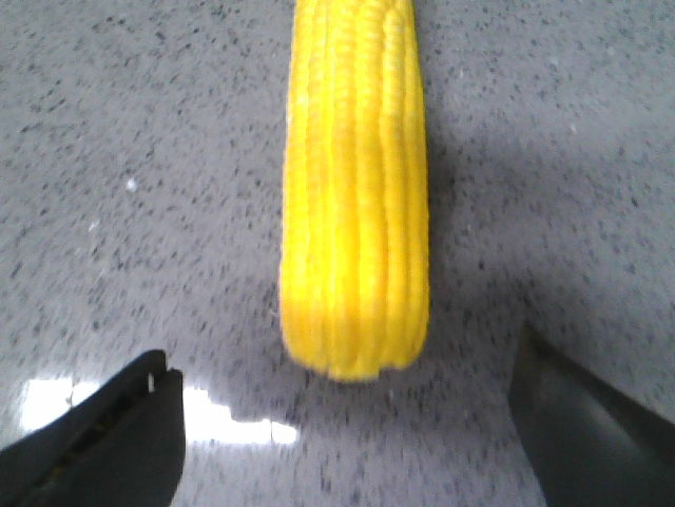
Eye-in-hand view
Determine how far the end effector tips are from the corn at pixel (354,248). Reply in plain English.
The fingertips are 53 mm from the corn.
